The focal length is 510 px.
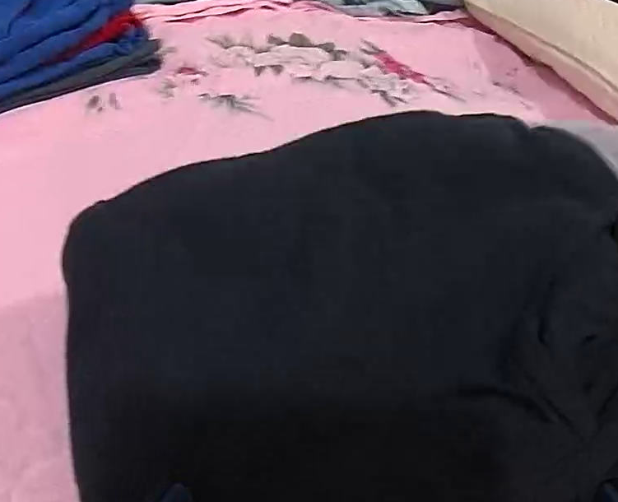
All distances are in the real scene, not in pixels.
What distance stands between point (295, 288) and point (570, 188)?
0.091 metres

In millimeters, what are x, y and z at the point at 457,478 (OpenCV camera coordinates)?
(35, 54, 108)

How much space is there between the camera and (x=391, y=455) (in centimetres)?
11.1

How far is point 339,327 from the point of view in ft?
0.414

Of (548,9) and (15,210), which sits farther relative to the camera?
(548,9)

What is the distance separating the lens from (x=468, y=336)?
124mm

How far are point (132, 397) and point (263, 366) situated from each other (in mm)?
36

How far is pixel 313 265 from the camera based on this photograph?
13.8 centimetres

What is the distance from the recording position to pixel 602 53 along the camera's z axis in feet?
1.952

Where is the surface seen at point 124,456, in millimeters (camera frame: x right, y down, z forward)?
(-49, 50, 117)

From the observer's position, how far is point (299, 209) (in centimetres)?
14.9

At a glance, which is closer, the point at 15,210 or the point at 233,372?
the point at 233,372

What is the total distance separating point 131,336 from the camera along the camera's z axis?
0.135 m

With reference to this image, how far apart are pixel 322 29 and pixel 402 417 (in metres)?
0.582

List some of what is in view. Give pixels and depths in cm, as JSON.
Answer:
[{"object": "pants", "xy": [360, 394], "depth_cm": 11.7}]

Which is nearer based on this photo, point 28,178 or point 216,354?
point 216,354

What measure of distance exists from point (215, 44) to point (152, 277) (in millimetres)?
424

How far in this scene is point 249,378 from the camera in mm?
120
